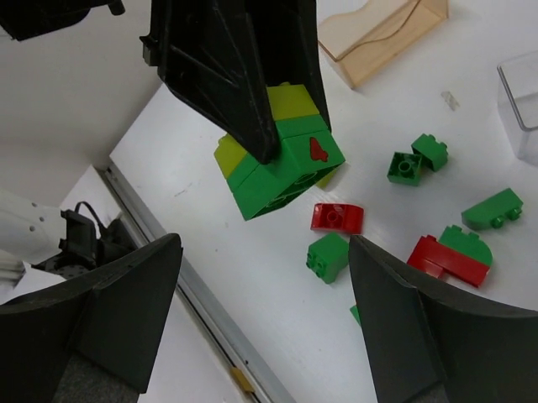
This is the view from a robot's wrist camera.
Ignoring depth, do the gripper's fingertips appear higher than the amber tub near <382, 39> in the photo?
no
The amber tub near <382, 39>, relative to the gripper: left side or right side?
right
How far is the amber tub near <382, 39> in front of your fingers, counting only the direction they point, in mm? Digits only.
346
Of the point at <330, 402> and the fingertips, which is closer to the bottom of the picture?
the point at <330, 402>
